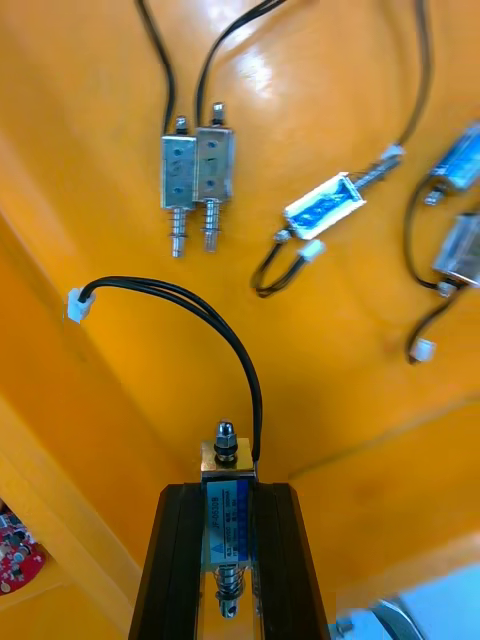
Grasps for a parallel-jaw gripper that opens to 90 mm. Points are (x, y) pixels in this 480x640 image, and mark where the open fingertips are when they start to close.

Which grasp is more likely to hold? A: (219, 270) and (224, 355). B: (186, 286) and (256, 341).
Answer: A

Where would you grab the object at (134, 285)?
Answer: [[172, 314], [185, 250]]

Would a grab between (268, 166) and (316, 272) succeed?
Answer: Yes

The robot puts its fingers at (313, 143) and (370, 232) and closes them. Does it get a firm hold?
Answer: Yes

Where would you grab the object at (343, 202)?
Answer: [[295, 167], [346, 238]]

